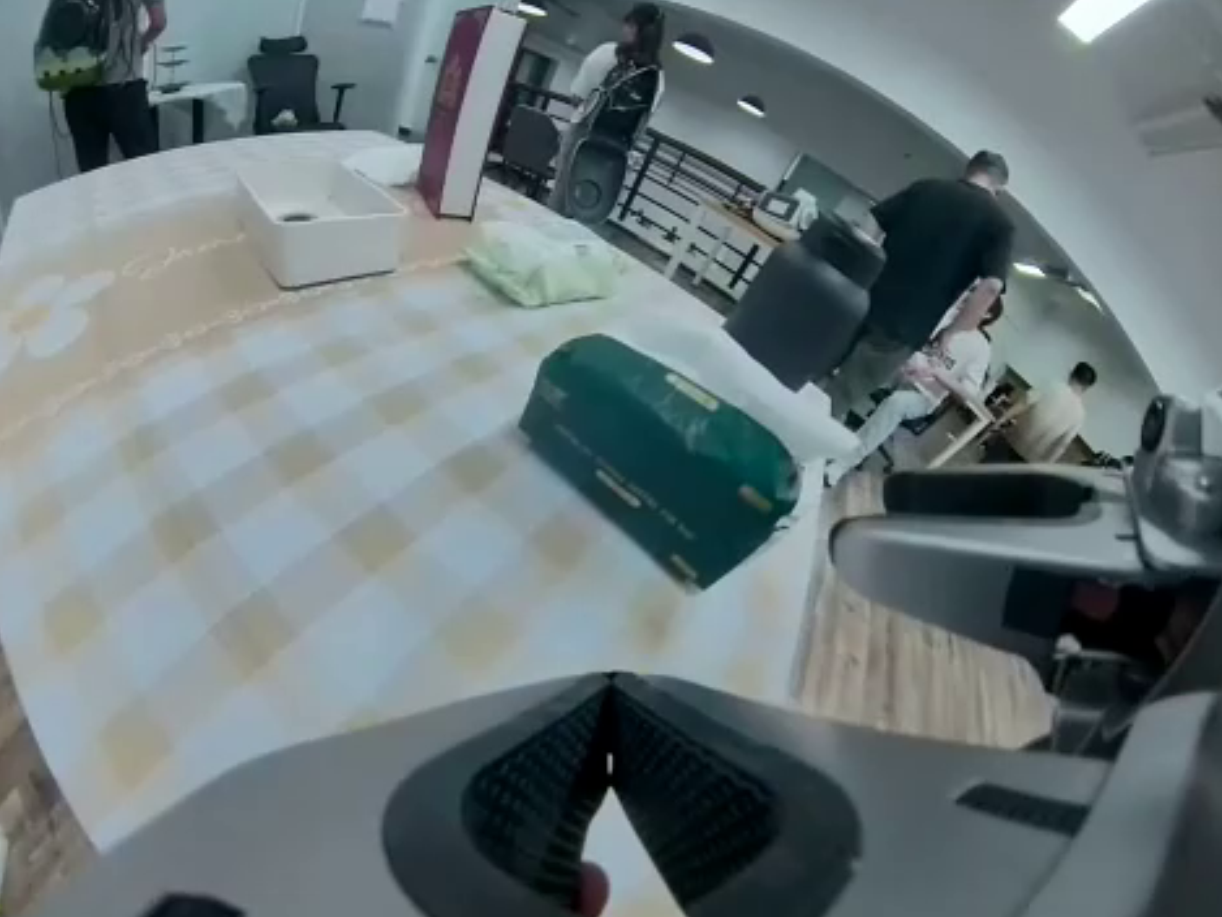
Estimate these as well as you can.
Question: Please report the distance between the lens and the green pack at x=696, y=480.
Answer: 20.2 centimeters from the camera.

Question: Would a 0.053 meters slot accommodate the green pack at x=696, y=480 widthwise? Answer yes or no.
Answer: No.

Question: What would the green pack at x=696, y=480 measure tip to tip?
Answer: About 15.6 centimeters.

